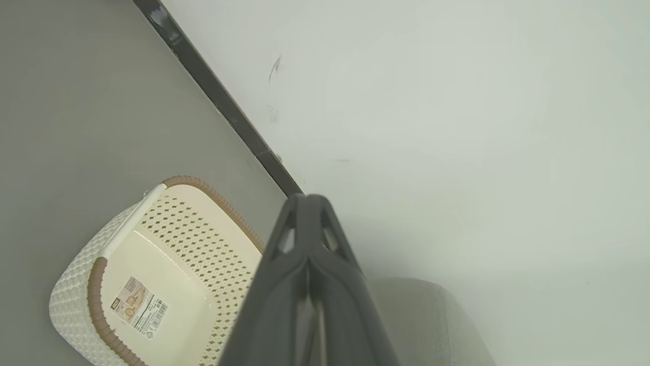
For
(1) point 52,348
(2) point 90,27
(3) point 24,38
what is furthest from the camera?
(2) point 90,27

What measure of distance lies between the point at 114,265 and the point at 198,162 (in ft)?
0.862

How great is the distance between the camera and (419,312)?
70.2cm

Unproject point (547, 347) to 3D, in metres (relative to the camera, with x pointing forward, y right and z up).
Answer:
(1.175, 0.693, -0.511)

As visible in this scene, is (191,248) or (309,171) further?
(309,171)

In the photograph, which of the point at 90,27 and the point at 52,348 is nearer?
the point at 52,348

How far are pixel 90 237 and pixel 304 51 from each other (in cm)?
47.5

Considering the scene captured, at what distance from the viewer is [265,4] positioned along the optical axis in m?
0.636

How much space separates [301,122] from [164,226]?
0.369m

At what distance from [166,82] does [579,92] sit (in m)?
0.768

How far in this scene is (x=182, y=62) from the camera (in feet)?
2.433

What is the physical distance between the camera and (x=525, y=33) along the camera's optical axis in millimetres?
592

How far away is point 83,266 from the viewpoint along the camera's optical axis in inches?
15.37

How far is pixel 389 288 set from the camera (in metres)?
0.774

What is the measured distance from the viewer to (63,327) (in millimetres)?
387

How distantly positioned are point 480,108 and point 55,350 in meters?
0.754

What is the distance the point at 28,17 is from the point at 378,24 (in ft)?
1.797

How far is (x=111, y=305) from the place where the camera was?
0.478 meters

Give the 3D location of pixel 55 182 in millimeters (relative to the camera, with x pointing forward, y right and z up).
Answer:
(466, -360, 0)

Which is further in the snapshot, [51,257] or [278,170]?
[278,170]

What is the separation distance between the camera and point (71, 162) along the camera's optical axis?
491mm

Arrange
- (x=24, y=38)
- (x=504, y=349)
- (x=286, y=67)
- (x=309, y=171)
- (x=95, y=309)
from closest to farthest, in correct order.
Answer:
(x=95, y=309) → (x=24, y=38) → (x=286, y=67) → (x=309, y=171) → (x=504, y=349)

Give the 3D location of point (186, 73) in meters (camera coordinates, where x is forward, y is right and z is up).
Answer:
(0.747, -0.296, 0.233)
